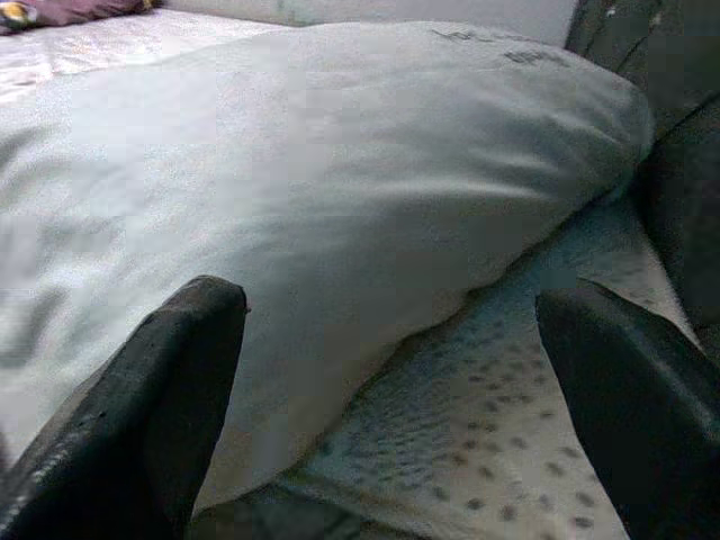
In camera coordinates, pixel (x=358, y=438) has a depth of 9 inches.
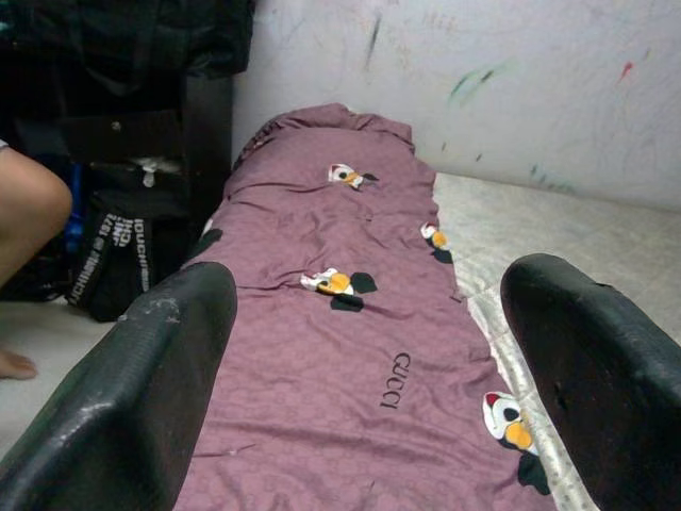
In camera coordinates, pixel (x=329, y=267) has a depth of 30 inches.
